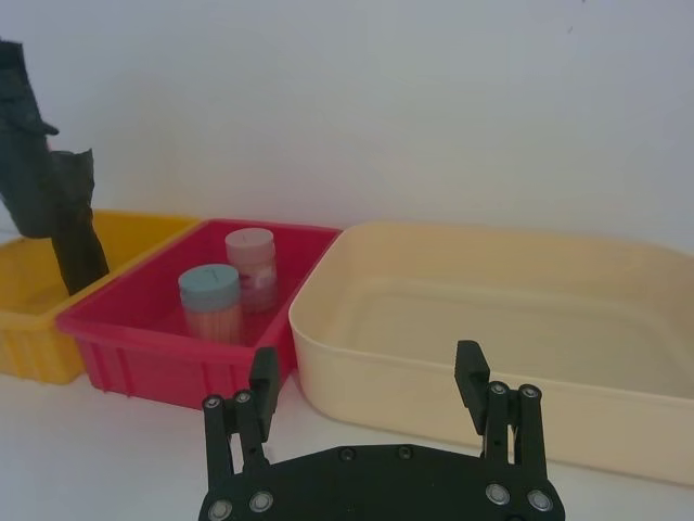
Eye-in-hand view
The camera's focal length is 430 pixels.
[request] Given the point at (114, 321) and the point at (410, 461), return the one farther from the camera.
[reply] point at (114, 321)
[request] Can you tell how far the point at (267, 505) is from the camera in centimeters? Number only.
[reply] 9.8
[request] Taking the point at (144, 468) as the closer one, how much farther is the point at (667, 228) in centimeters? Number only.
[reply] 17.7
